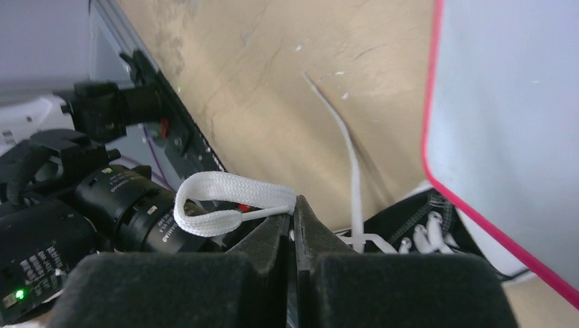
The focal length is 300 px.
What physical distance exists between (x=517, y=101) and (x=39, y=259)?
0.252 meters

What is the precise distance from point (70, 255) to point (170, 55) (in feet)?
1.210

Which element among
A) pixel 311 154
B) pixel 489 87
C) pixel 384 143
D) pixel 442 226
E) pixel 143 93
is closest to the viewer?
pixel 489 87

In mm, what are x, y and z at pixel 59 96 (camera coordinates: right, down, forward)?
(-321, -99, 398)

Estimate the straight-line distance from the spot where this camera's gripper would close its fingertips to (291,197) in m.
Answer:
0.015

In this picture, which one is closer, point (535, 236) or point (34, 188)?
point (535, 236)

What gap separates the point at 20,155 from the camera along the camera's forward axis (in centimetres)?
22.6

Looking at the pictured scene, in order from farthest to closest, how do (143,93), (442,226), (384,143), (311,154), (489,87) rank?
(143,93) → (311,154) → (384,143) → (442,226) → (489,87)

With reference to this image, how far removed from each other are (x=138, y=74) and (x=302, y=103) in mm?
366

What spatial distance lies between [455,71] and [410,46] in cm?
7.1

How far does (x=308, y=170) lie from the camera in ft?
1.105

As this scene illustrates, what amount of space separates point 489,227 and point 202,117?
1.330 feet

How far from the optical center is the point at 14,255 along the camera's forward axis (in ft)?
0.518

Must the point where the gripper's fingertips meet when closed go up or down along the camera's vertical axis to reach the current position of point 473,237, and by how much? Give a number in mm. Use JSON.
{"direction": "down", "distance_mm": 31}

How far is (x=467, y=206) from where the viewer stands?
0.516 ft

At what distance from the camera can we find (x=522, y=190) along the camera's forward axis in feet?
0.389

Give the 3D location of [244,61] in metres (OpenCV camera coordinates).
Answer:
(-0.061, -0.129, 0.353)

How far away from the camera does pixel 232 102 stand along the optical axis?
391 mm

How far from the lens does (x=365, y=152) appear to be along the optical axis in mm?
280

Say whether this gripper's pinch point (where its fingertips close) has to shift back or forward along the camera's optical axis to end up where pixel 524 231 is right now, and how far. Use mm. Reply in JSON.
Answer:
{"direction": "back", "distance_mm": 32}

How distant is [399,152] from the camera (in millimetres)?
258

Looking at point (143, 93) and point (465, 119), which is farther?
point (143, 93)

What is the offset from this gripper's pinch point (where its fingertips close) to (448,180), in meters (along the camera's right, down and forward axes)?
(0.093, -0.008, 0.027)

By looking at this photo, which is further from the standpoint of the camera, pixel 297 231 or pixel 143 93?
pixel 143 93

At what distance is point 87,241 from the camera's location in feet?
0.611

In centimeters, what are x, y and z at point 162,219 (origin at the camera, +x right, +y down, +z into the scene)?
(-9.1, 3.5, 20.1)

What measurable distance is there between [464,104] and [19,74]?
0.851 metres
